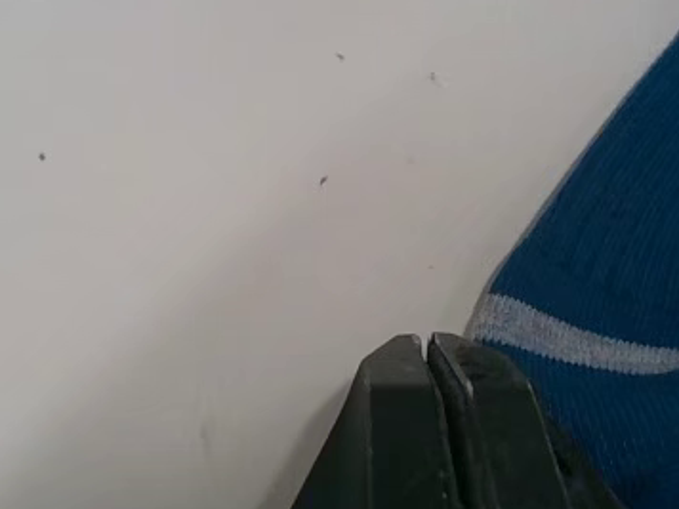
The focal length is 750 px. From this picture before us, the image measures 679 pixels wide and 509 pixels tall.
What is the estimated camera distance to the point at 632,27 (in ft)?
0.45

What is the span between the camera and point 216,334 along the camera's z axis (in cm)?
10.5

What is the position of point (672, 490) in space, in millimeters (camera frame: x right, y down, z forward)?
(39, 28, 86)

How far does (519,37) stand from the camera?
137 millimetres

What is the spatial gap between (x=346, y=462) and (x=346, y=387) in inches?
1.27

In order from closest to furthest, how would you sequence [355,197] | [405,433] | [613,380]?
[405,433], [613,380], [355,197]

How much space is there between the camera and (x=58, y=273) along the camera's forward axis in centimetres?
10.9

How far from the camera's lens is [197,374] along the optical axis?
102 millimetres

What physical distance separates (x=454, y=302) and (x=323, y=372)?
0.070 feet

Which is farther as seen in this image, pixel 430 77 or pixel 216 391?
pixel 430 77

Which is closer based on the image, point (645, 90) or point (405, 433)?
point (405, 433)

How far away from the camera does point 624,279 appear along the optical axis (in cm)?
10.5

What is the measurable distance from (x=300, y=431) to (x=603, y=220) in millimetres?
54

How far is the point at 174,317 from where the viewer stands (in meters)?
0.11

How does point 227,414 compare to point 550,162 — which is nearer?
point 227,414

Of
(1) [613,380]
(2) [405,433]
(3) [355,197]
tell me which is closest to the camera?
(2) [405,433]

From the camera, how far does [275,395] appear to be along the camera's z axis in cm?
10.1

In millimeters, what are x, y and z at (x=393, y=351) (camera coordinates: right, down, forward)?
(6, 12, 90)

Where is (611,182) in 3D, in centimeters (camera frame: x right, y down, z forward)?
(4.2, -1.1, 11.5)

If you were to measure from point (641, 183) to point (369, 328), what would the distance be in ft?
0.15

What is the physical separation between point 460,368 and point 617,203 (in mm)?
47

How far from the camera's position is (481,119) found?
4.97 inches

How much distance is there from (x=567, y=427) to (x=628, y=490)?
1.0 cm
